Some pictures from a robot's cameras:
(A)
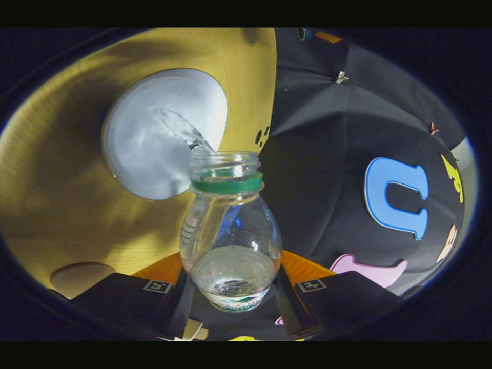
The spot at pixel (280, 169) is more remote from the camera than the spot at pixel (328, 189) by 8.5 cm.
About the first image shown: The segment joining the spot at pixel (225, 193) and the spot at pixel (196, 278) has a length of 6.9 cm.
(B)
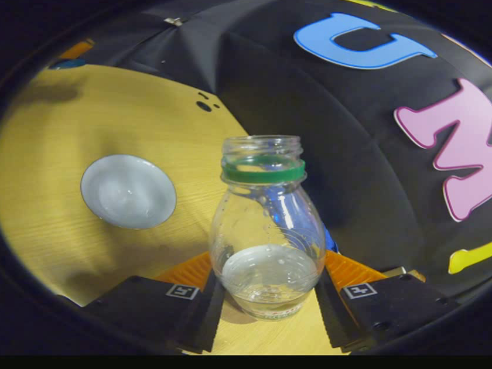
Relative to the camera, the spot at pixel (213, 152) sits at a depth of 33.5 cm.
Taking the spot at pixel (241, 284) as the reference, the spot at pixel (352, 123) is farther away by 24.2 cm.
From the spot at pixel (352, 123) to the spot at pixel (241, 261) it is 40.0 cm.
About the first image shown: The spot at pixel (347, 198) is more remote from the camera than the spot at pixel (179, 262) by 29.5 cm.
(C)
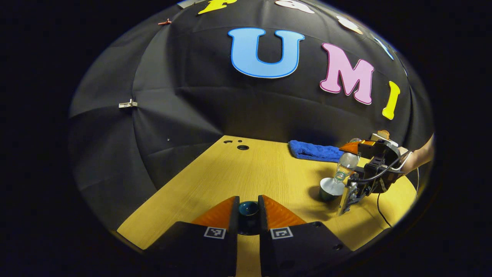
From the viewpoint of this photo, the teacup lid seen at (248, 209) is 11.4 cm away.
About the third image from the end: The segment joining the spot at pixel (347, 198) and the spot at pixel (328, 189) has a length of 7.5 cm.
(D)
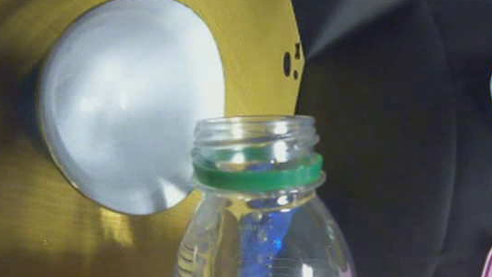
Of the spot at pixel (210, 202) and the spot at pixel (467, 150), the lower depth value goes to the spot at pixel (210, 202).
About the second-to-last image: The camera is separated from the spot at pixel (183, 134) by 59.9 cm.
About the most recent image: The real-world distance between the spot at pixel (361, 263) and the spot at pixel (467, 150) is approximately 27.5 cm.
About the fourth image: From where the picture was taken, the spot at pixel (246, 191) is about 7.8 cm away.
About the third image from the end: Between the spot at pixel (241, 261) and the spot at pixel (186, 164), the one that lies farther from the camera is the spot at pixel (186, 164).
